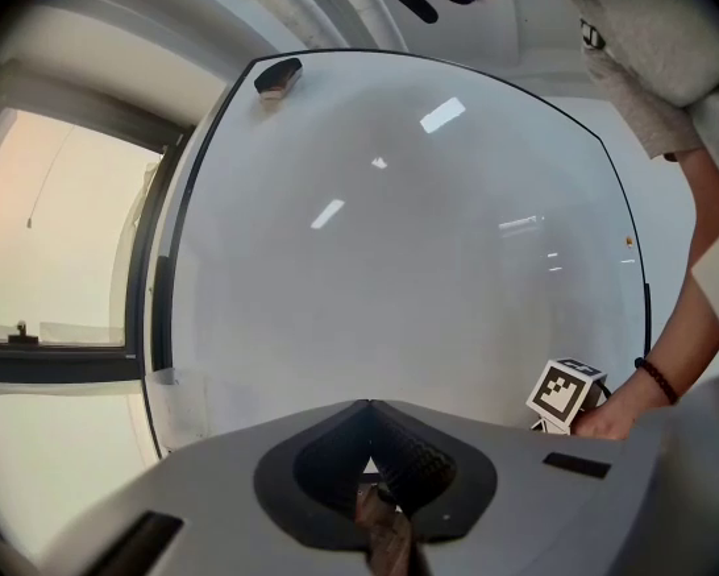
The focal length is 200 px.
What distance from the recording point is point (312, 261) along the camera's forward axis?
10.06 inches

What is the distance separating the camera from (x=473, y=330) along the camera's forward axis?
24.5 centimetres

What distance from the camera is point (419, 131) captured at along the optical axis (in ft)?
0.95

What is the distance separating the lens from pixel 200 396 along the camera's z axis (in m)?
0.23

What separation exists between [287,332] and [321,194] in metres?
0.20

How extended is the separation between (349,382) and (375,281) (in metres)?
0.13

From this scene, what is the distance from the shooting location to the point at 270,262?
25.5cm

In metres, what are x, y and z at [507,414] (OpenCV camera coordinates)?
(0.231, 0.196, 0.227)

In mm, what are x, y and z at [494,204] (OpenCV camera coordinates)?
(216, -139, 272)

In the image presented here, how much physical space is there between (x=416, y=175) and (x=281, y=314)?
27.8 cm

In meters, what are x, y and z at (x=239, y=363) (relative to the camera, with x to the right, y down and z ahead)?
(-0.164, 0.099, 0.237)

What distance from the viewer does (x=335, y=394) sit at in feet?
0.77

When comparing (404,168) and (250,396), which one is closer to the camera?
(250,396)

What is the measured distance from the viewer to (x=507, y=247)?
0.859 feet

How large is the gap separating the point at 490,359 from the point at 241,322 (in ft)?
1.15

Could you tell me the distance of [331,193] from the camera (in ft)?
0.88

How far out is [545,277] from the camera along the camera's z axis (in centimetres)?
25.7

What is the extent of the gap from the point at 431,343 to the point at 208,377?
317mm

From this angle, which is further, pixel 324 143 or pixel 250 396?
pixel 324 143

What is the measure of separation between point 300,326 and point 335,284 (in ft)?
0.23
